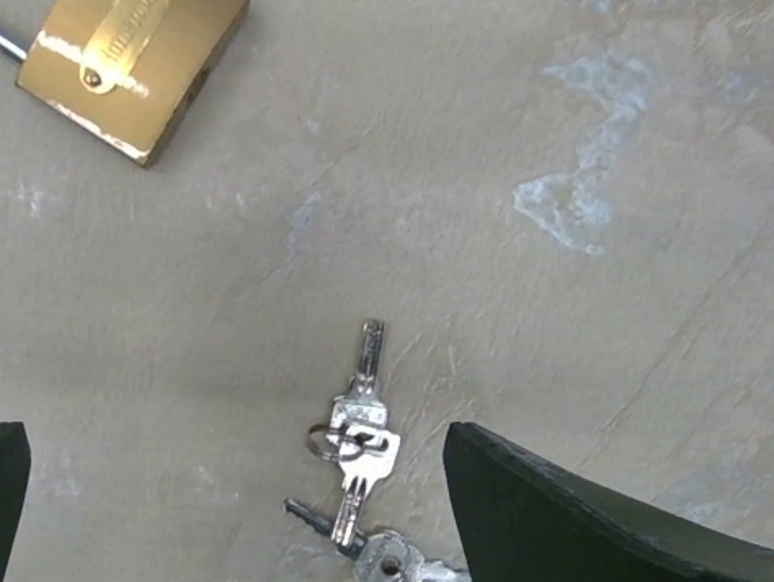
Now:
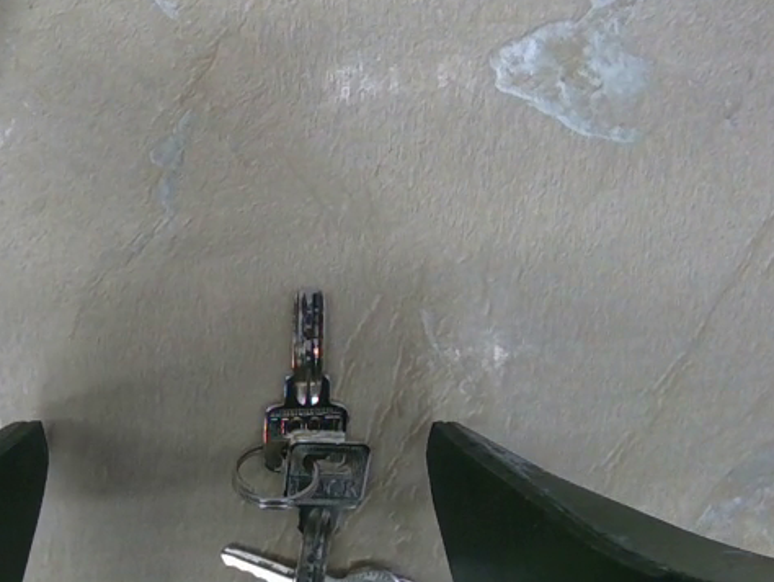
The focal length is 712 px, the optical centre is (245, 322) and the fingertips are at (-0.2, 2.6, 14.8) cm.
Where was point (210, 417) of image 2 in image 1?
[293, 399]
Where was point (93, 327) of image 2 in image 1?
[226, 322]
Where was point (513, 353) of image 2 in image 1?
[508, 387]
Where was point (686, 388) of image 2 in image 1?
[625, 431]
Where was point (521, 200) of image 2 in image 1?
[523, 282]
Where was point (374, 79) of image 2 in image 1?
[437, 190]
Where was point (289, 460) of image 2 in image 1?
[344, 437]
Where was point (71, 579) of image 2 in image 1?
[170, 506]
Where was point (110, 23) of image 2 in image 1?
[276, 131]
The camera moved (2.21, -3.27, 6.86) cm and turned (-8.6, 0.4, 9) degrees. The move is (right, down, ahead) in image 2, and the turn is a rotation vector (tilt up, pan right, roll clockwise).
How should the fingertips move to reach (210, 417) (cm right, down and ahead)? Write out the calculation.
In image 1: (293, 399)
Lens distortion: small
Corrected for the turn = (293, 399) rotated by (8.6, -0.4, -9) degrees = (291, 284)
Disparity in y = 284 - 417 = -133 px
Pixels from centre = 284 - 322 = -38 px
Depth = (focal length * move down - pixels from centre * move ahead) / disparity = (712 * (-3.27) - (-38) * 6.86) / (-133) = (-2328.24 - (-260.68)) / (-133) = -2067.56 / (-133) = 15.5 cm
Right of the camera = (x - centre x) * depth / focal length = (210 - 245) * 15.5 / 712 = -0.8 cm
Down from the camera = (y - centre y) * depth / focal length = (417 - 322) * 15.5 / 712 = 2.1 cm
Offset = (right, down, depth) - fingertips = (-0.8, 2.1, 15.5) - (-0.2, 2.6, 14.8) = (-0.6, -0.5, 0.7) cm
Between the fingers? maybe
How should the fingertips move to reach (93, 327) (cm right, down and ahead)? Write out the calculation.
In image 1: (226, 322)
Lens distortion: small
Corrected for the turn = (226, 322) rotated by (8.6, -0.4, -9) degrees = (213, 218)
Disparity in x = 213 - 93 = 120 px
Pixels from centre = 213 - 245 = -32 px
Depth = (focal length * move right - pixels from centre * move ahead) / disparity = (712 * 2.21 - (-32) * 6.86) / 120 = (1573.52 - (-219.52)) / 120 = 1793.04 / 120 = 14.9 cm
Right of the camera = (x - centre x) * depth / focal length = (93 - 245) * 14.9 / 712 = -3.2 cm
Down from the camera = (y - centre y) * depth / focal length = (327 - 322) * 14.9 / 712 = 0.1 cm
Offset = (right, down, depth) - fingertips = (-3.2, 0.1, 14.9) - (-0.2, 2.6, 14.8) = (-3.0, -2.5, 0.1) cm
Between the fingers? no
